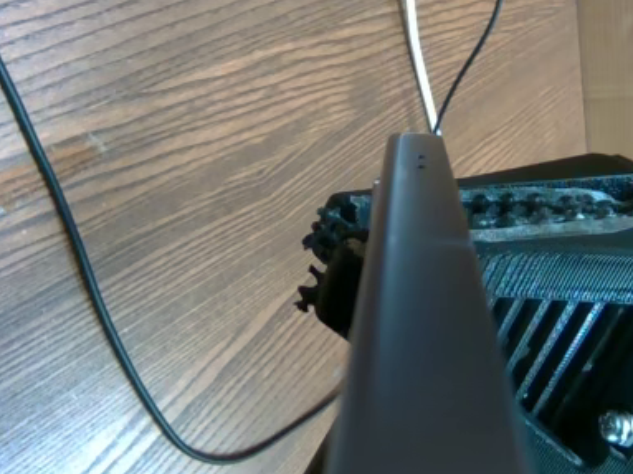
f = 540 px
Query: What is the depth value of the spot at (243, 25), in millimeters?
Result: 359 millimeters
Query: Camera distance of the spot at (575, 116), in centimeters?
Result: 79.8 centimeters
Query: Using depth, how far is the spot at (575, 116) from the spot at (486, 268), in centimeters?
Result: 82.7 centimeters
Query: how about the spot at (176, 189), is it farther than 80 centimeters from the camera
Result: nope
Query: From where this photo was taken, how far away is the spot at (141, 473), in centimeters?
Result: 33.5 centimeters
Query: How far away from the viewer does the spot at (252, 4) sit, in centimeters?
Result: 36.2 centimeters
